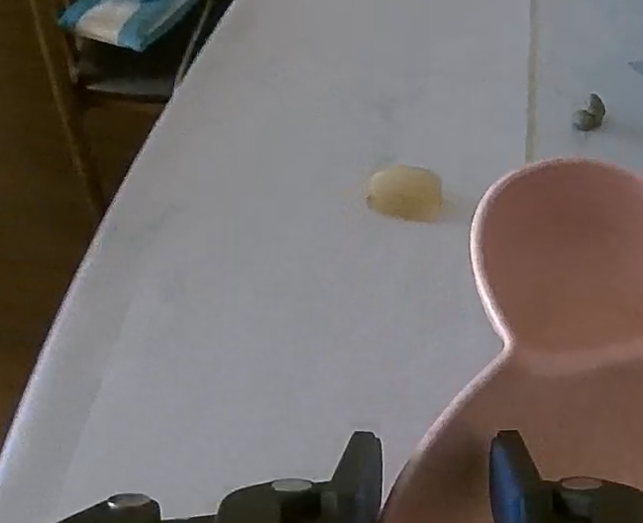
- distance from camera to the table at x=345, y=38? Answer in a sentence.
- Its depth is about 0.433 m.
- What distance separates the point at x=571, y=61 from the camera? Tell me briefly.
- 0.428 m or so.
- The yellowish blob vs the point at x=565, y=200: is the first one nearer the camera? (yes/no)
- No.
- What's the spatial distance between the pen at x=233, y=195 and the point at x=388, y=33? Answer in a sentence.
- This image doesn't seem to have a pen in it.
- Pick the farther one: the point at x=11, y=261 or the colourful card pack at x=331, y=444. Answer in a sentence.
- I don't see a colourful card pack.
